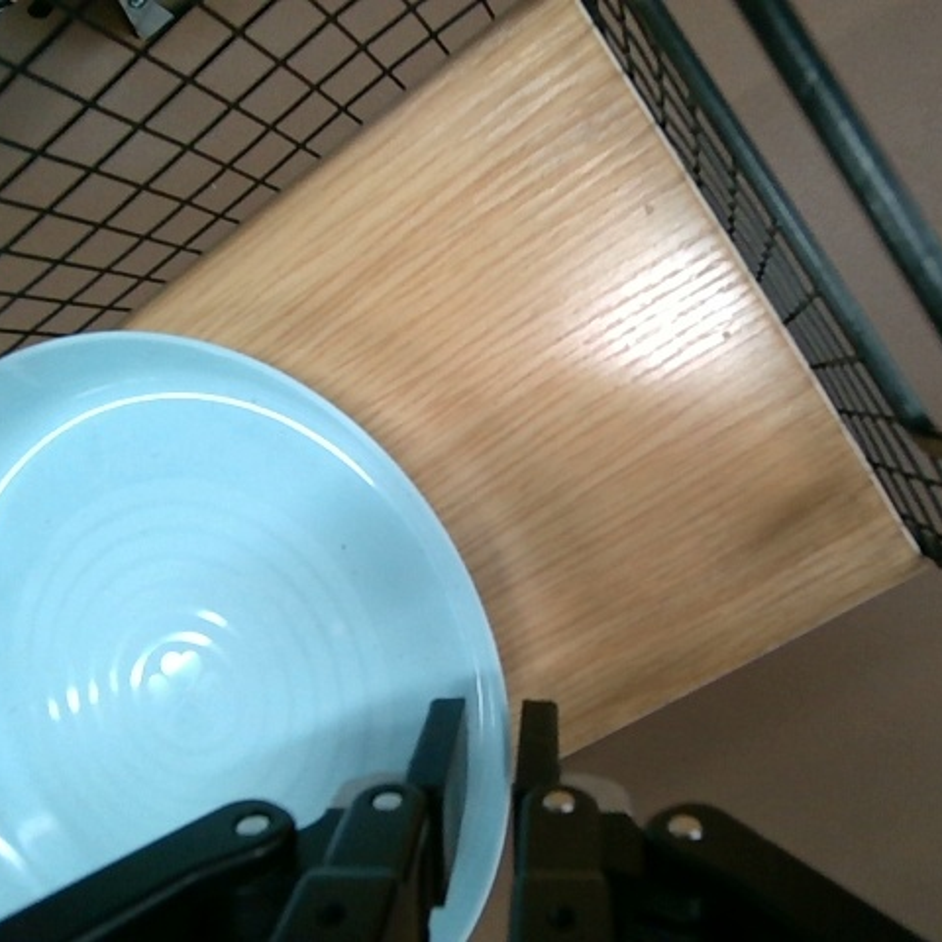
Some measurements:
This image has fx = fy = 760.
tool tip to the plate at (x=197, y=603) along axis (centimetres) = 3.2
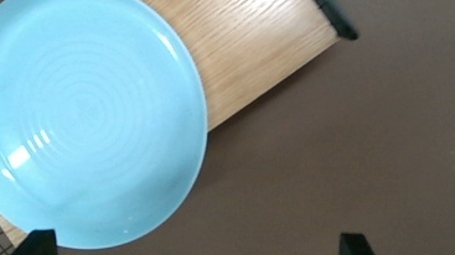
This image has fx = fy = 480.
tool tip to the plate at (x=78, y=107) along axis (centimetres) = 18.0
